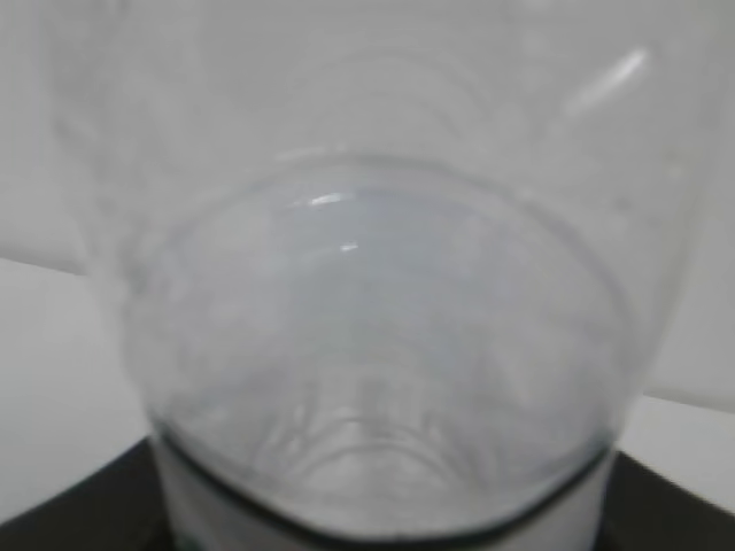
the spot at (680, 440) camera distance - 42.1 centimeters
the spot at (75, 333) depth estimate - 45.9 centimeters
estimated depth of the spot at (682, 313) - 44.5 centimeters
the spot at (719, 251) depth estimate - 41.6 centimeters
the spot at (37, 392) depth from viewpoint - 39.7 centimeters
